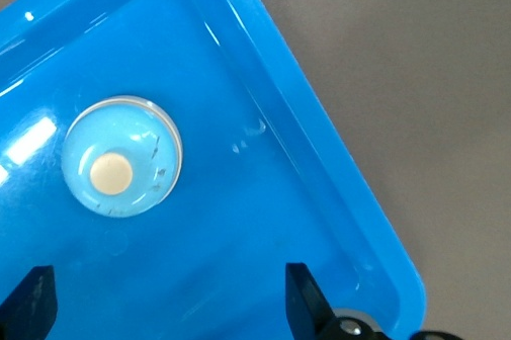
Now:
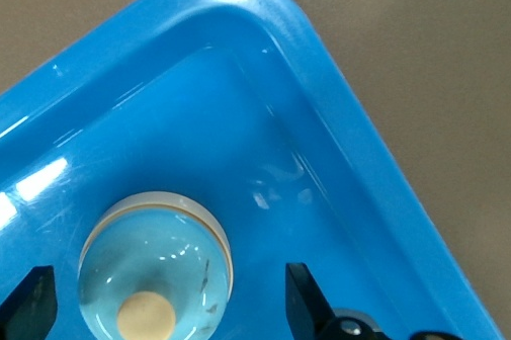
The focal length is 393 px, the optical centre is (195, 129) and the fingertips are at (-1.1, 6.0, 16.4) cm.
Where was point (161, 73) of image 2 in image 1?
[127, 2]
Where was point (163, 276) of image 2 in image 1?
[124, 145]
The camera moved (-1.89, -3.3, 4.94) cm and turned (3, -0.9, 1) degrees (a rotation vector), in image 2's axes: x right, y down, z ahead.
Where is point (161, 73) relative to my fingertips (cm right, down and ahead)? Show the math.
Match in image 1: (127, 2)
Lens distortion: small
Corrected for the turn = (127, 2) rotated by (-3, 0.9, -1) degrees = (132, 26)
Parallax in y = 26 - 73 = -47 px
Pixels from centre = 26 - 129 = -103 px
Depth = (focal length * move down - pixels from centre * move ahead) / parallax = (393 * (-3.3) - (-103) * 4.94) / (-47) = (-1296.9 - (-508.82)) / (-47) = -788.08 / (-47) = 16.8 cm
Right of the camera = (x - centre x) * depth / focal length = (161 - 195) * 16.8 / 393 = -1.5 cm
Down from the camera = (y - centre y) * depth / focal length = (73 - 129) * 16.8 / 393 = -2.4 cm
From the fingertips = (right, down, depth) - fingertips = (-1.5, -2.4, 16.8) - (-1.1, 6.0, 16.4) = (-0.4, -8.4, 0.4) cm
Is that point where the fingertips would close? no
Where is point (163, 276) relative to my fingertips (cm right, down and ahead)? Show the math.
Match in image 1: (124, 145)
Lens distortion: small
Corrected for the turn = (124, 145) rotated by (-3, 0.9, -1) degrees = (131, 167)
Parallax in y = 167 - 276 = -109 px
Pixels from centre = 167 - 129 = 38 px
Depth = (focal length * move down - pixels from centre * move ahead) / parallax = (393 * (-3.3) - 38 * 4.94) / (-109) = (-1296.9 - 187.72) / (-109) = -1484.62 / (-109) = 13.6 cm
Right of the camera = (x - centre x) * depth / focal length = (163 - 195) * 13.6 / 393 = -1.1 cm
Down from the camera = (y - centre y) * depth / focal length = (276 - 129) * 13.6 / 393 = 5.1 cm
From the fingertips = (right, down, depth) - fingertips = (-1.1, 5.1, 13.6) - (-1.1, 6.0, 16.4) = (0.0, -0.9, -2.8) cm
Is that point where the fingertips would close? maybe
